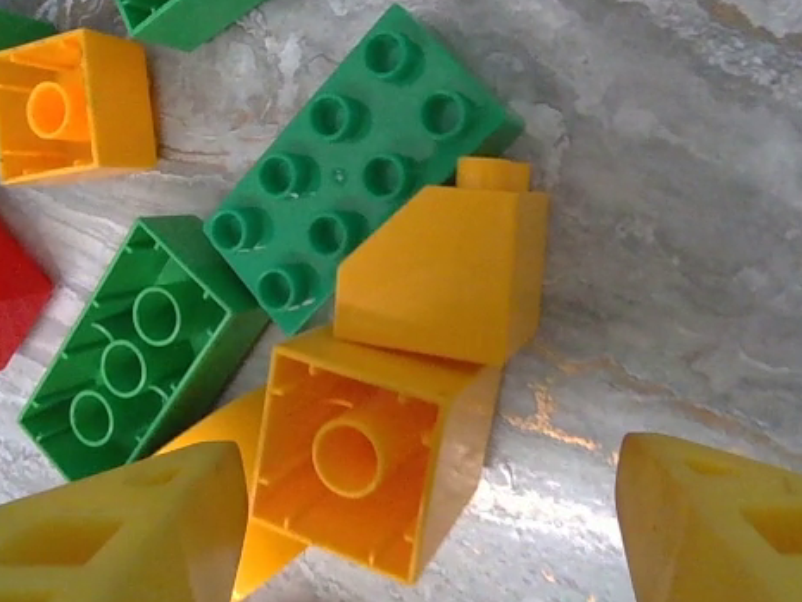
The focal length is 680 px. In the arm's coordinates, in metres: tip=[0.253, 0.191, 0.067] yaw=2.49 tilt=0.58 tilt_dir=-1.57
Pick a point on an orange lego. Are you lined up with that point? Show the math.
Orange lego: pixel (444, 283)
Spot straight below the gripper: (468, 437)
Gap right in the picture ~ -0.005 m
Gap up in the picture ~ 0.025 m
Picture right, in the arm's axes = (cos(yaw), sin(yaw)) = (cos(2.49), sin(2.49)) = (-0.795, 0.606)
Picture up, in the arm's axes = (-sin(yaw), cos(yaw)) = (-0.606, -0.795)
Move = gap right * picture right + gap up * picture up = -0.005 * (-0.795, 0.606) + 0.025 * (-0.606, -0.795) = (-0.011, -0.023) m
New position = tip + move = (0.253, 0.191) + (-0.011, -0.023) = (0.242, 0.168) m
Length of the move = sqrt((-0.011)**2 + (-0.023)**2) = 0.025 m
Lined up (within 0.02 m)? 0.025 >= 0.02, so no
